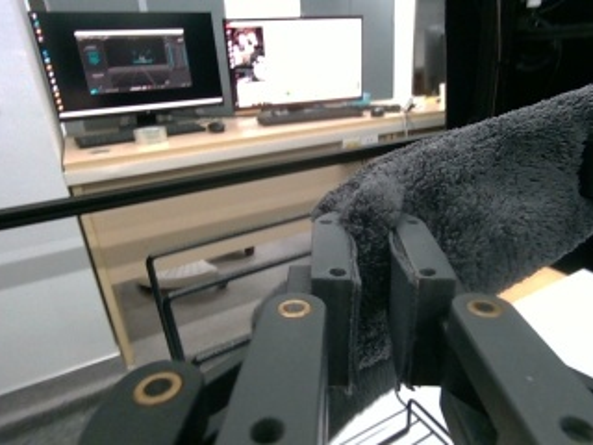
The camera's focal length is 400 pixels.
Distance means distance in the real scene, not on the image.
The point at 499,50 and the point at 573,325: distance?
112 centimeters
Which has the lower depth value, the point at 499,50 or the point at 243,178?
The point at 243,178
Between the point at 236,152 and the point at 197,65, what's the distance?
52 centimeters
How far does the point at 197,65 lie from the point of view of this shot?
164 centimeters
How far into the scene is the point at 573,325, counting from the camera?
53 centimeters
